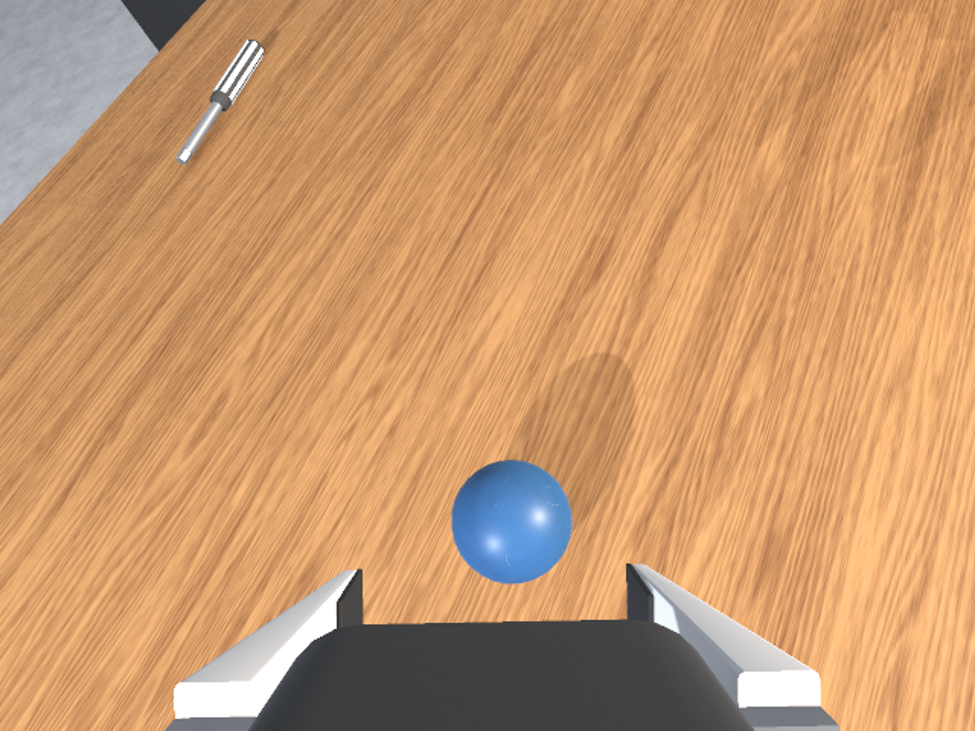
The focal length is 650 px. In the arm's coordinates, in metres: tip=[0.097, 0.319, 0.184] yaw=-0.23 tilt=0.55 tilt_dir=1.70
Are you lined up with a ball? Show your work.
Ball: at (511, 521)
Spot straight below the gripper: (569, 655)
Offset right in the image ≈ -0.014 m
Offset up in the image ≈ 0.048 m
Image right, in the arm's axes = (cos(yaw), sin(yaw)) = (cos(-0.23), sin(-0.23)) = (0.974, -0.228)
Image up, in the arm's axes = (-sin(yaw), cos(yaw)) = (0.228, 0.974)
Move = offset right · image right + offset up · image up = -0.014 · (0.974, -0.228) + 0.048 · (0.228, 0.974) = (-0.003, 0.050) m
New position = tip + move = (0.097, 0.319) + (-0.003, 0.050) = (0.094, 0.369) m
Length of the move = √((-0.003)² + 0.050²) = 0.050 m
Lined up (within 0.02 m)? 0.050 ≥ 0.02, so no
